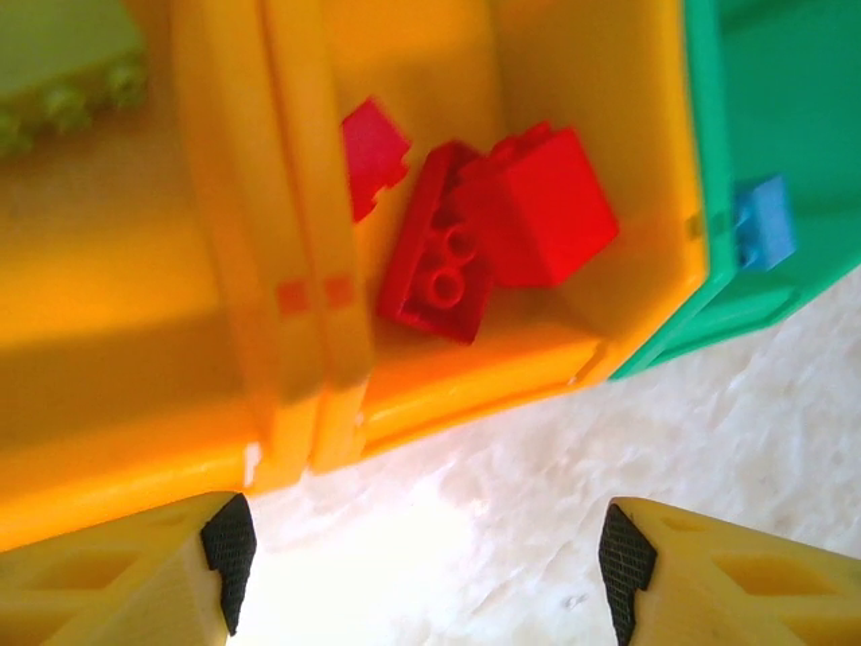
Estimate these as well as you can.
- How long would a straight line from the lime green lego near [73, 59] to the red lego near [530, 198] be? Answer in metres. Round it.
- roughly 0.12 metres
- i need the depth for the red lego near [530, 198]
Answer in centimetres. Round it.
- roughly 16 centimetres
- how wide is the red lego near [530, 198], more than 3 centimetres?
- yes
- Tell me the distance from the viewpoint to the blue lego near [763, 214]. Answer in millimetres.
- roughly 192 millimetres
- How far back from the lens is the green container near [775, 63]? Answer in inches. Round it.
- roughly 9 inches
